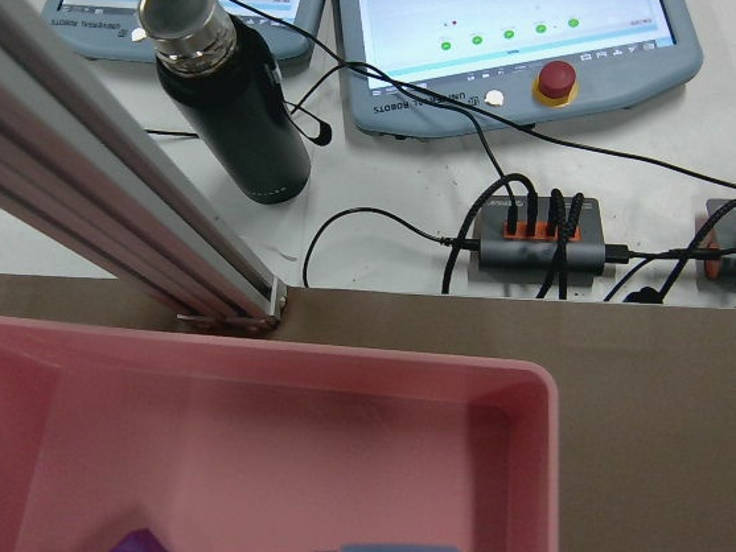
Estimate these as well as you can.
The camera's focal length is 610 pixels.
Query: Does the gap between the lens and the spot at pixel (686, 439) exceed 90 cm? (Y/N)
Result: N
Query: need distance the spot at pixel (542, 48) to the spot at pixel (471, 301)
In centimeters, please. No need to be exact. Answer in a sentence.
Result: Going straight from the spot at pixel (542, 48) to the spot at pixel (471, 301) covers 27 cm.
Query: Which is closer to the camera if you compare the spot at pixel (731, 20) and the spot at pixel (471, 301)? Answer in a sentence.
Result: Of the spot at pixel (471, 301) and the spot at pixel (731, 20), the one nearer the lens is the spot at pixel (471, 301).
